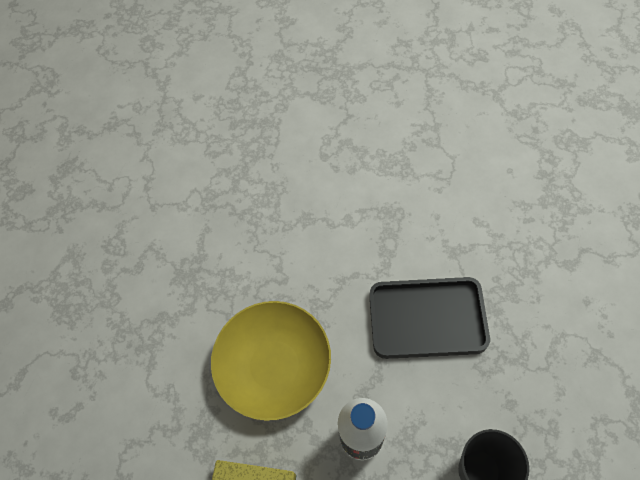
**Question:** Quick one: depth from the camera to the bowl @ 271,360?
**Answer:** That's 0.932 m.

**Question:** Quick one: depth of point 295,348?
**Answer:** That's 0.938 m.

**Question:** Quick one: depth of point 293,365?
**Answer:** That's 0.926 m.

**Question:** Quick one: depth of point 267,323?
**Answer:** That's 0.947 m.

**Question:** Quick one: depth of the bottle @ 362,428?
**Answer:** That's 0.699 m.

